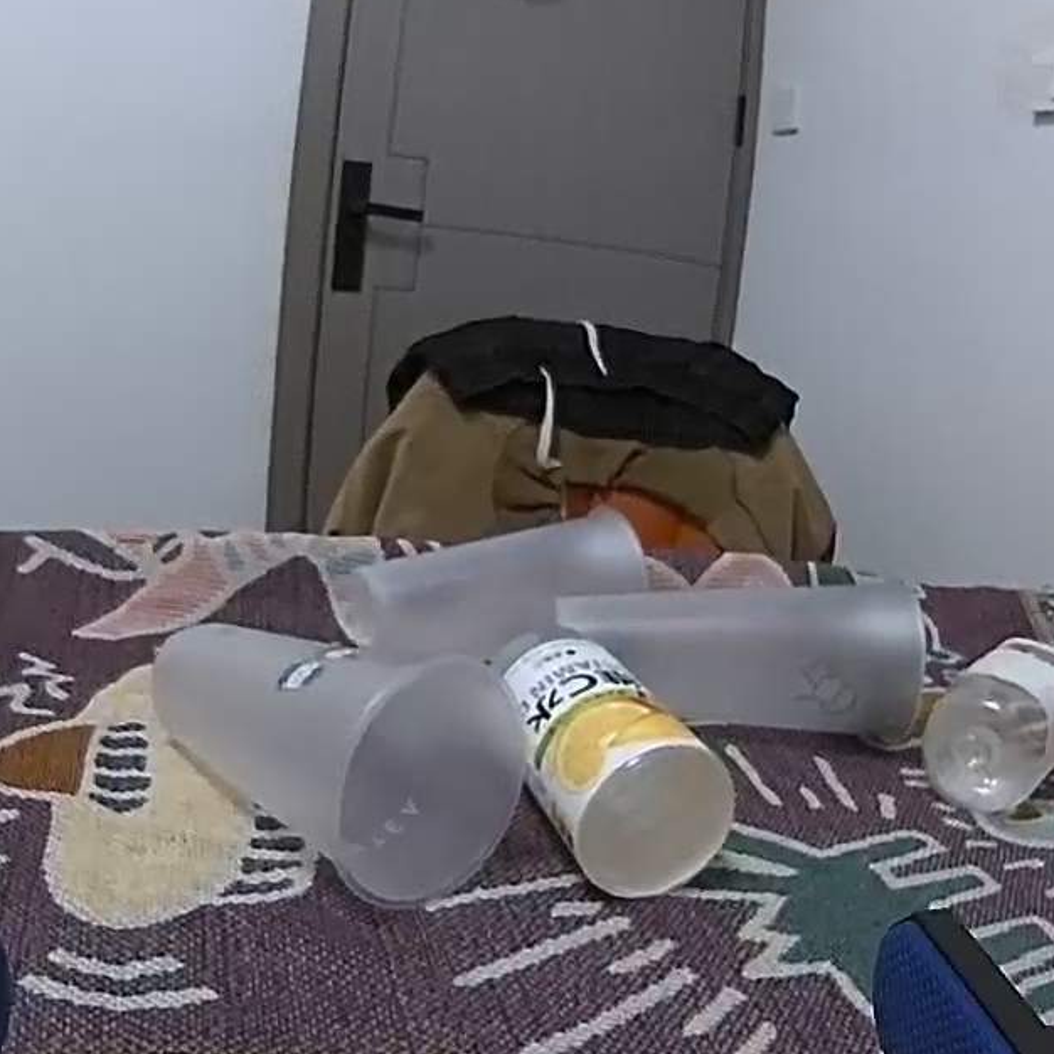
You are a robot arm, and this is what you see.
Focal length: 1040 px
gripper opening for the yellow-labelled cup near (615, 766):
5.8 cm
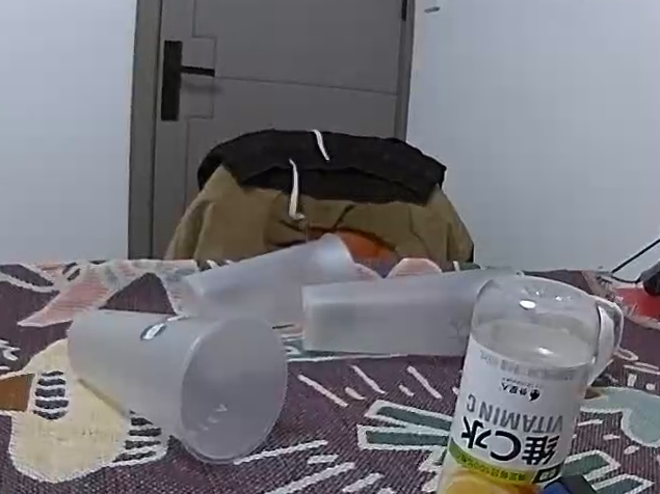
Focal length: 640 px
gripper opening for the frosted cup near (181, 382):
7.0 cm
